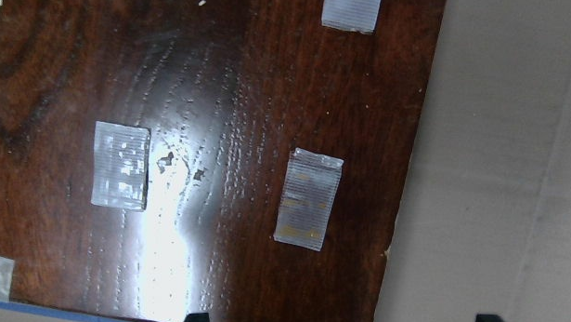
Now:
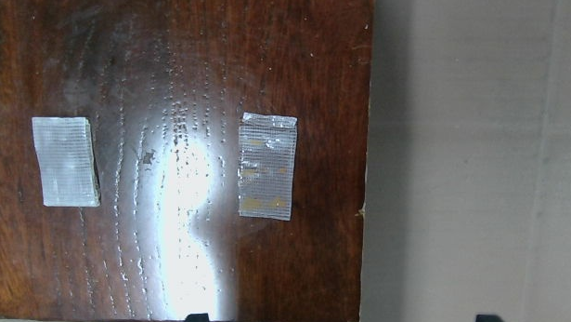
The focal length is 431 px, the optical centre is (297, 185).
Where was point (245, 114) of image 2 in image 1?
[297, 150]
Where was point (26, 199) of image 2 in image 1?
[73, 195]
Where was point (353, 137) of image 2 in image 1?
[390, 186]
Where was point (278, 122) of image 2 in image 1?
[326, 161]
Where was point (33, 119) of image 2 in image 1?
[97, 123]
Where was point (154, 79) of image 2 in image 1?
[219, 105]
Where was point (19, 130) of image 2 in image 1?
[80, 131]
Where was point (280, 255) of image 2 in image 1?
[305, 282]
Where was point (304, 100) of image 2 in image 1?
[353, 145]
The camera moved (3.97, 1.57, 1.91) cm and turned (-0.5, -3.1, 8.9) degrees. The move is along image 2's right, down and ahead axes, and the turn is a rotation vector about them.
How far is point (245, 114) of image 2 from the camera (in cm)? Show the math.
Same point in image 1: (297, 150)
Lens distortion: small
Corrected for the turn = (297, 150) rotated by (0.5, 3.1, -8.9) degrees = (315, 145)
Disparity in x = 315 − 245 = 70 px
Pixels from centre = 315 − 297 = 18 px
Depth = (focal length × move right − pixels from centre × move ahead) ÷ disparity = (431 × 3.97 − 18 × 1.91) ÷ 70 = (1711.07 − 34.38) ÷ 70 = 1676.69 ÷ 70 = 24.0 cm
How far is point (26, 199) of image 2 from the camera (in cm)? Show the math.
Same point in image 1: (73, 195)
Lens distortion: small
Corrected for the turn = (73, 195) rotated by (0.5, 3.1, -8.9) degrees = (106, 223)
Disparity in x = 106 − 26 = 80 px
Pixels from centre = 106 − 297 = -191 px
Depth = (focal length × move right − pixels from centre × move ahead) ÷ disparity = (431 × 3.97 − (-191) × 1.91) ÷ 80 = (1711.07 − (-364.81)) ÷ 80 = 2075.88 ÷ 80 = 25.9 cm
